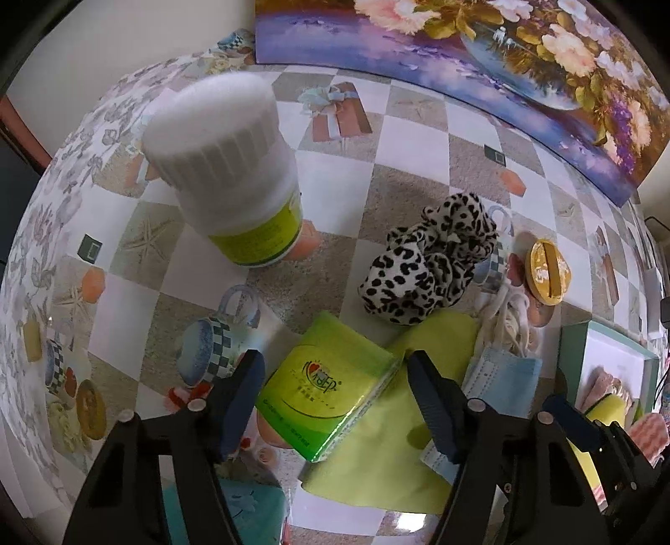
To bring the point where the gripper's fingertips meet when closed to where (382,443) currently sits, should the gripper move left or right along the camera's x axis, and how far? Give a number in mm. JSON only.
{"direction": "right", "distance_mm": 28}

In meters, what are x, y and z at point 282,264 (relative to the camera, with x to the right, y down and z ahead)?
(-0.032, -0.015, 0.159)

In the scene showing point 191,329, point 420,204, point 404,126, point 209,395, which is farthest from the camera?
point 404,126

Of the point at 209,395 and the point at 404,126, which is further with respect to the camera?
the point at 404,126

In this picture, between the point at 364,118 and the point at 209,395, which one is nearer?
the point at 209,395

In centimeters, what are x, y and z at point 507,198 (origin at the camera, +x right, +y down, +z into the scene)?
(15.3, -7.9, 17.8)

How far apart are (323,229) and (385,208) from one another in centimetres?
4.7

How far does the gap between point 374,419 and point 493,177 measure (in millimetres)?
218

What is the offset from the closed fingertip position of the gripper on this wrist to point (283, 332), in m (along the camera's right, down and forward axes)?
(-0.030, -0.009, 0.019)

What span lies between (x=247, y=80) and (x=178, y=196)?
52mm

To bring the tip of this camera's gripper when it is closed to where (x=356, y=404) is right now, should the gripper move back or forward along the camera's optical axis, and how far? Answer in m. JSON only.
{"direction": "back", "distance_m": 0.025}

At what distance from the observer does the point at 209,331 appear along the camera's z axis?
0.147 meters

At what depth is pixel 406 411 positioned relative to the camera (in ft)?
0.427

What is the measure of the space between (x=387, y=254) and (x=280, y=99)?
0.204 meters

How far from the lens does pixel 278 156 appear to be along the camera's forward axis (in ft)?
0.288

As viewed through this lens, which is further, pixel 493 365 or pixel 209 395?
pixel 493 365

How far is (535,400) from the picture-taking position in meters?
0.140

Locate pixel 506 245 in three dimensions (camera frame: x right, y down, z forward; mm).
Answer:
(136, -34, 168)

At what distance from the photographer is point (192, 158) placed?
60 mm

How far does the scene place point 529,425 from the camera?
61mm

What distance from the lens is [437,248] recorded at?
0.139 metres

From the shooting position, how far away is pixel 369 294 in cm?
12.1

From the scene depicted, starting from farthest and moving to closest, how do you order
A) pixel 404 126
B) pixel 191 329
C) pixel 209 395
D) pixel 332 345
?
pixel 404 126
pixel 191 329
pixel 332 345
pixel 209 395

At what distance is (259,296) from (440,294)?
0.106m

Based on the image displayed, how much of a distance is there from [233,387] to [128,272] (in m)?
0.146

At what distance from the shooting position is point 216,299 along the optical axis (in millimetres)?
152

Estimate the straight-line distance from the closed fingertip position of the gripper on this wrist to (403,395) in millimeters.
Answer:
46
